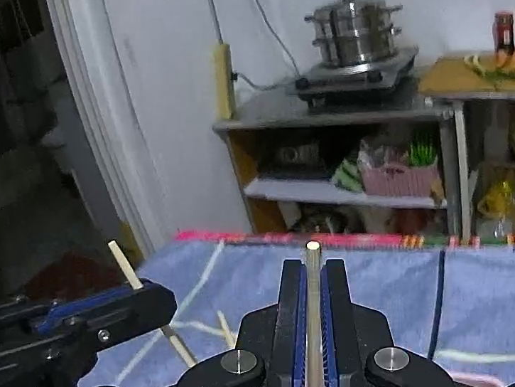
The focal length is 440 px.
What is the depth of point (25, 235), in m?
2.462
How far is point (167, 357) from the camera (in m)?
0.447
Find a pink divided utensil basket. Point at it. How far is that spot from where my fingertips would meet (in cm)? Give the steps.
Where the fingertips would meet: pixel (311, 285), depth ≈ 12.9 cm
Pink divided utensil basket: pixel (391, 178), depth ≈ 120.6 cm
Ahead = object depth - fingertip depth = 120.6 - 12.9 = 107.7 cm
Right of the fingertips ≈ 23.2 cm
Down from the fingertips ≈ 0.4 cm
Straight-line distance = sqrt(ahead^2 + right^2 + down^2) = sqrt(107.7^2 + 23.2^2 + 0.4^2) = 110.2 cm
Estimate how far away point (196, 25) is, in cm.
127.2
